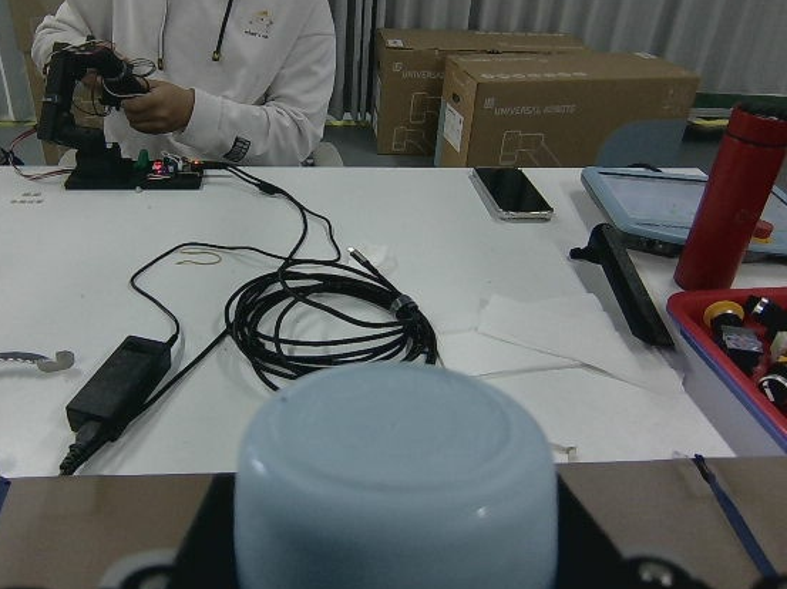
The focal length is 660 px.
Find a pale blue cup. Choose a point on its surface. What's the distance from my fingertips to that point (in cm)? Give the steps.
Where the fingertips would meet: pixel (383, 504), depth: about 16.0 cm
Pale blue cup: pixel (396, 483), depth: about 10.2 cm
Forward = object depth - fingertip depth = 10.2 - 16.0 = -5.8 cm
Right of the fingertips: about -0.2 cm
Down from the fingertips: about -2.4 cm
Straight-line distance = sqrt(forward^2 + right^2 + down^2) = sqrt((-5.8)^2 + (-0.2)^2 + (-2.4)^2) = 6.3 cm
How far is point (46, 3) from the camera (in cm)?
248.7
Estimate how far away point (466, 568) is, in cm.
9.8
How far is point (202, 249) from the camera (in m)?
0.85
